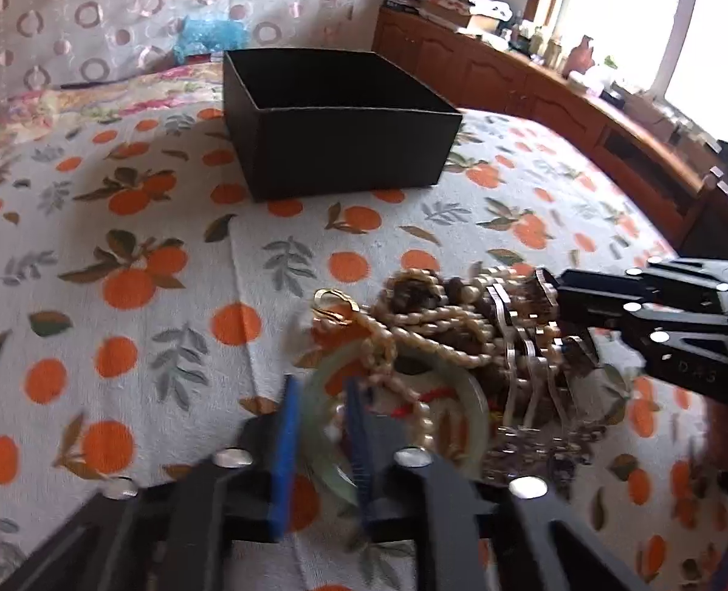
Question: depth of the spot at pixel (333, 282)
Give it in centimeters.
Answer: 17.2 centimeters.

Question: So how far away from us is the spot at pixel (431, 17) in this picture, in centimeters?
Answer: 151.0 centimeters.

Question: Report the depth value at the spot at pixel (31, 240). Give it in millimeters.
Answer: 145 millimeters.

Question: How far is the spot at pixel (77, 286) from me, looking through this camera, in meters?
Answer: 0.136 meters.

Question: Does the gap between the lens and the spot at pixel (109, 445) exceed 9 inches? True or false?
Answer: False.

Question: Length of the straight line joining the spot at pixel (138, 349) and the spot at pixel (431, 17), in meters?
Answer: 2.047 meters.

